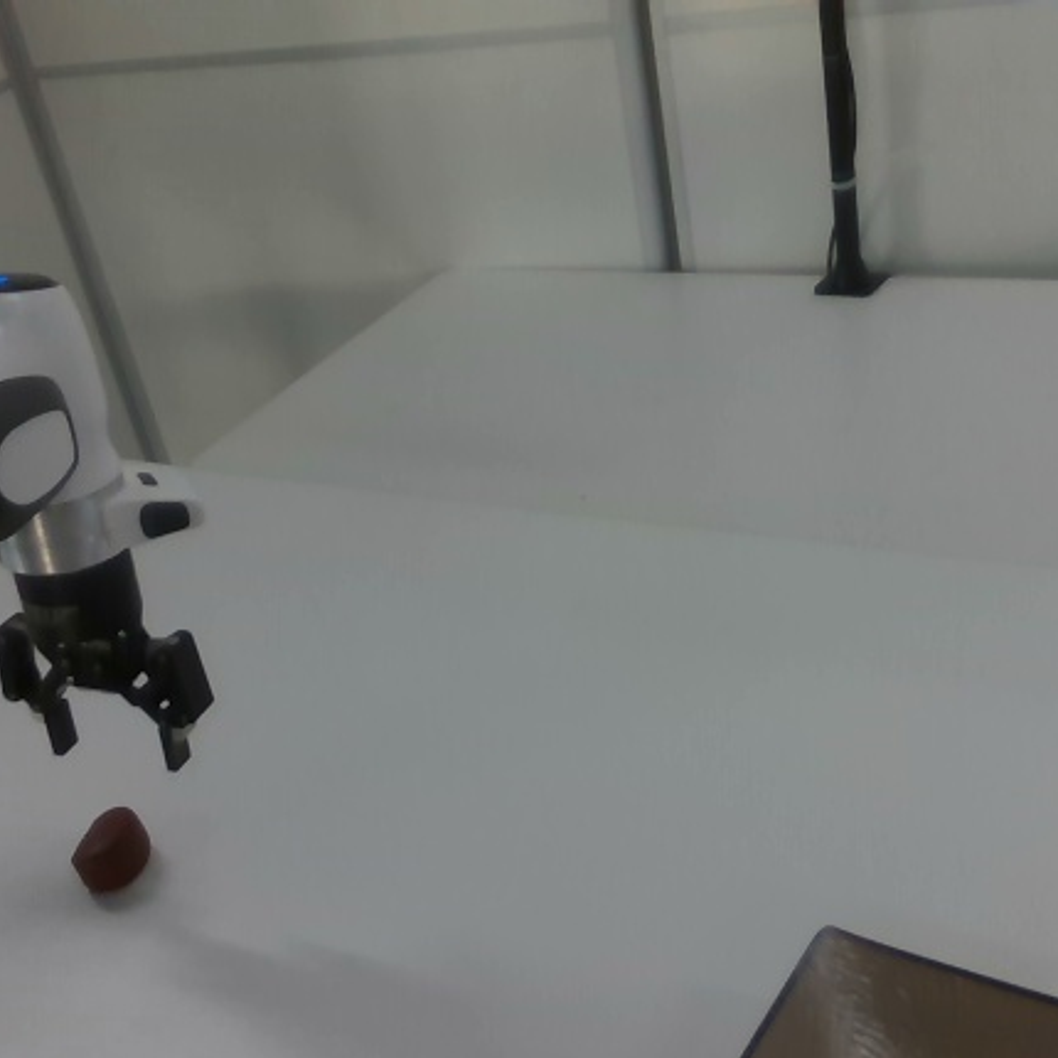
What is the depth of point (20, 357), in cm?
86.8
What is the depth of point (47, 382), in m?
0.880
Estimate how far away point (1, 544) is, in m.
0.948
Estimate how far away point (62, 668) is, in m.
1.013
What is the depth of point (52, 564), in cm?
94.2
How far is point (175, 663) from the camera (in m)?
0.994
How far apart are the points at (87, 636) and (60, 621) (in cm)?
2.0
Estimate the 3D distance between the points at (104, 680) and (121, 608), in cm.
5.6
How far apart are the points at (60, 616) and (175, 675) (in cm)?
8.4
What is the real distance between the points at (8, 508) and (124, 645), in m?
0.178
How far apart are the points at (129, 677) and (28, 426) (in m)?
0.227
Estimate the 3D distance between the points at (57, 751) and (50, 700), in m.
0.046
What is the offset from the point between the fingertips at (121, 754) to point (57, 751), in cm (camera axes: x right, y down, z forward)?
-4.7, -0.1, 0.3
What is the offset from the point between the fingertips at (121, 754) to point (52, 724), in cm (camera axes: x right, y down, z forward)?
-4.6, -2.2, -0.8
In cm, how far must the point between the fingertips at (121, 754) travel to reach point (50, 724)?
5.4
